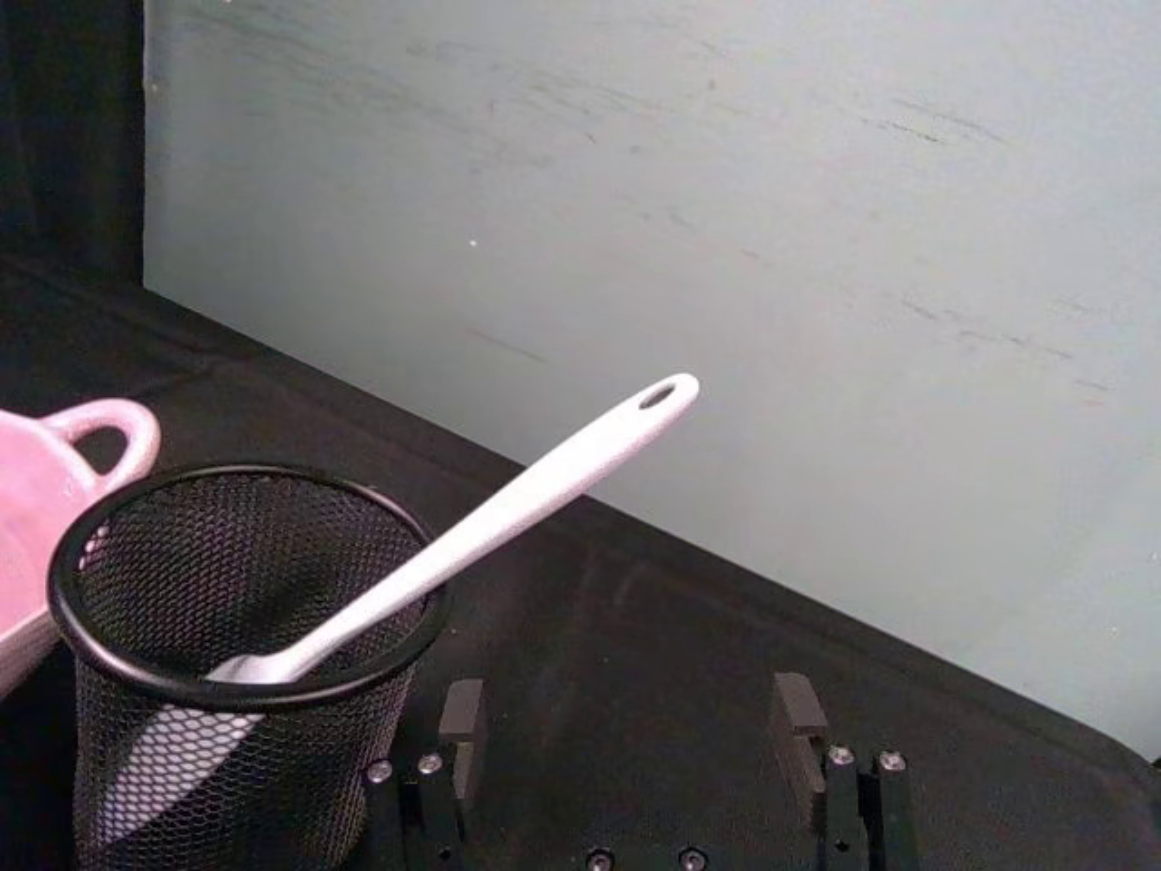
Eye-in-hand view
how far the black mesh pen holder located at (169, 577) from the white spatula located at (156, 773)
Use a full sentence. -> The direct distance between the black mesh pen holder located at (169, 577) and the white spatula located at (156, 773) works out to 6.2 centimetres.
